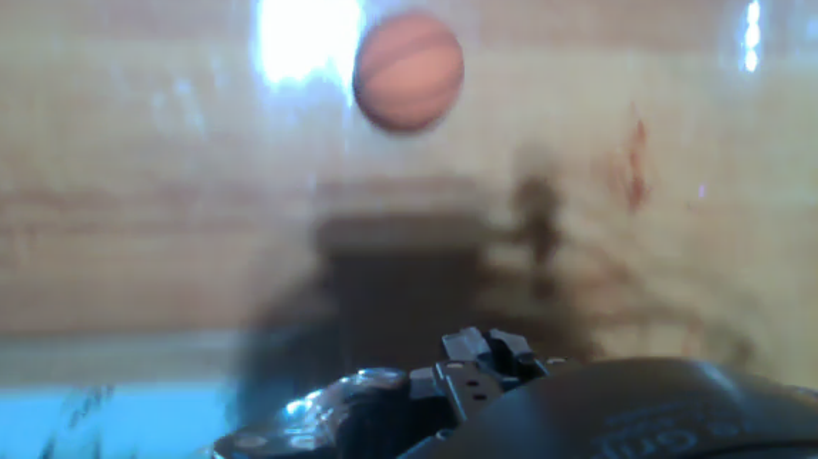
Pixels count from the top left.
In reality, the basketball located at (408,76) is 6 centimetres wide.
